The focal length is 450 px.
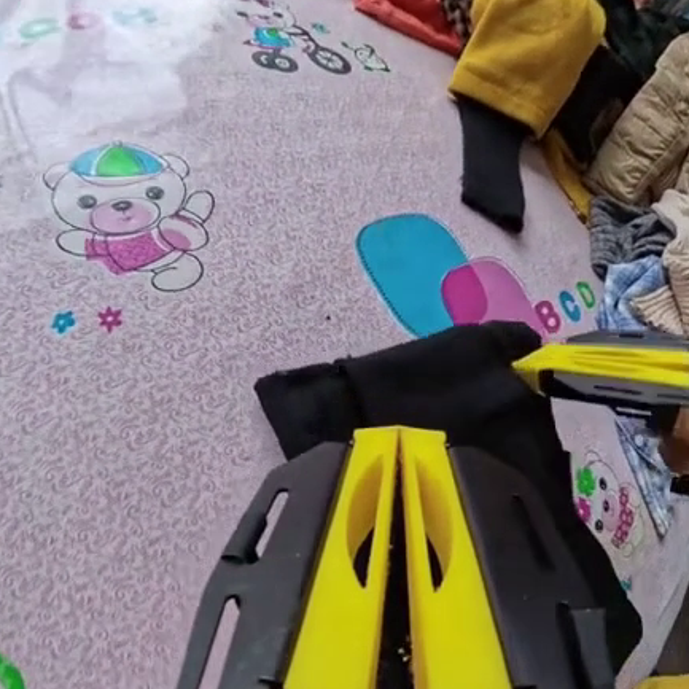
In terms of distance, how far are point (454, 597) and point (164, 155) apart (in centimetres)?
32.2

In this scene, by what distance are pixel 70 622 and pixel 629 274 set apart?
2.005ft

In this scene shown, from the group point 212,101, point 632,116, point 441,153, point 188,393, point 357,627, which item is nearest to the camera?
point 357,627

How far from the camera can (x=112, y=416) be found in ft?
0.700

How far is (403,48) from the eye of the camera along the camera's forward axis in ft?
1.651

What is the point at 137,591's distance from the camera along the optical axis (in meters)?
0.184

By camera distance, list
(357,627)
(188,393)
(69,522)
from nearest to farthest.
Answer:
(357,627)
(69,522)
(188,393)

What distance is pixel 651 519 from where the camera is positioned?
38.4 cm

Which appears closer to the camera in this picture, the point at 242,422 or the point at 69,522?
the point at 69,522

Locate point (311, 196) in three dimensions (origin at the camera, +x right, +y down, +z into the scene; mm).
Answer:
(-26, -112, 335)

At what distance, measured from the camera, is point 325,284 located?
30.8cm

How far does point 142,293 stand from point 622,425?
45.3 cm

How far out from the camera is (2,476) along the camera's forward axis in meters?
0.177

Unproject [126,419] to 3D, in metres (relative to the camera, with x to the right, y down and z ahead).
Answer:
(-0.113, 0.034, 0.216)

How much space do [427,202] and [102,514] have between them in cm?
34.9

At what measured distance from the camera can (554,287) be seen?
44.8cm

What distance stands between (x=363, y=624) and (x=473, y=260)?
0.371 metres

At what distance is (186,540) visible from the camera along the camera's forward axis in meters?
0.205

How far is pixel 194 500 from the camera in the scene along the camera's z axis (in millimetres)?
215

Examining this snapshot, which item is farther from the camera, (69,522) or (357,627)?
(69,522)

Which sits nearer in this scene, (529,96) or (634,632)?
(634,632)

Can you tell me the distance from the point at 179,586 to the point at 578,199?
625mm

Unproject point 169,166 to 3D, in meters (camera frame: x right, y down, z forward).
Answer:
(-0.120, -0.126, 0.291)
